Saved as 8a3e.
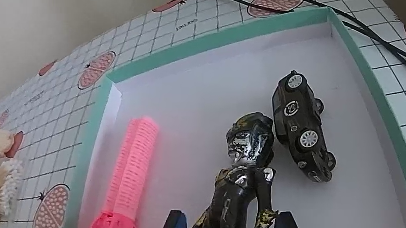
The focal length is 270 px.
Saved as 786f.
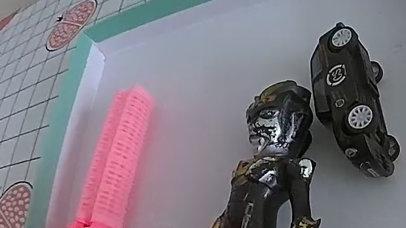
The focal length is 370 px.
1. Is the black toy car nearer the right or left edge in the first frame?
right
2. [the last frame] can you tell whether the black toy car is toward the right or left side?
right
